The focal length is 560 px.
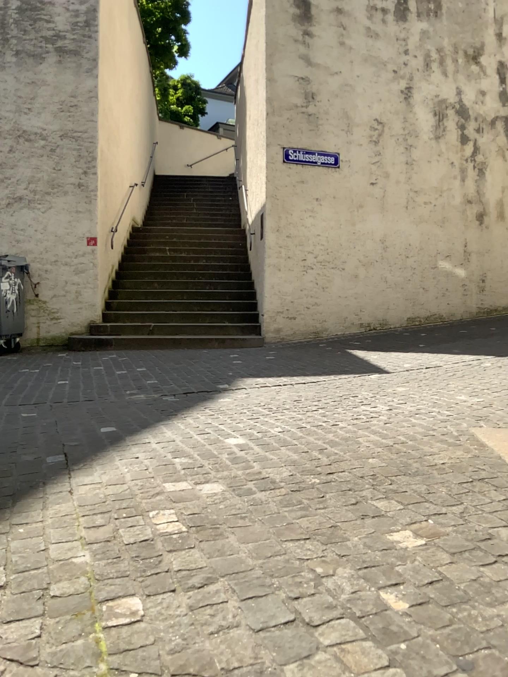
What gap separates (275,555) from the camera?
1.59 metres

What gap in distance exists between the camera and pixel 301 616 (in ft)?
4.27

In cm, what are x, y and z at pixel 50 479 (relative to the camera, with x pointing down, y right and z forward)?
(56, -80, 219)

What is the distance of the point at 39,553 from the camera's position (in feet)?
5.24

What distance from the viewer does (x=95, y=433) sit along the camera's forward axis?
9.84 feet

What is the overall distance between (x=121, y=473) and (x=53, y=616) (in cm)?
97

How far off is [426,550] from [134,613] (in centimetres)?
84

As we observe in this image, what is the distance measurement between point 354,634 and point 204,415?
2.32 m

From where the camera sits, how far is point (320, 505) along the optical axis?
1951 mm

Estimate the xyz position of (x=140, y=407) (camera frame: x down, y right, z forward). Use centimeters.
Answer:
(48, -78, 382)

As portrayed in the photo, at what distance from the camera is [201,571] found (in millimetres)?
1502

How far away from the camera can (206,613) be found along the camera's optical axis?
1311 millimetres

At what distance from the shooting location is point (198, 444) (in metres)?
2.73

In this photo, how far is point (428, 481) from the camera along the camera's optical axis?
7.17ft

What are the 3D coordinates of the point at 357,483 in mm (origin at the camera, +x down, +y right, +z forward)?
(566, 392, 2156)

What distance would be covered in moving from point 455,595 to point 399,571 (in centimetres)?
16
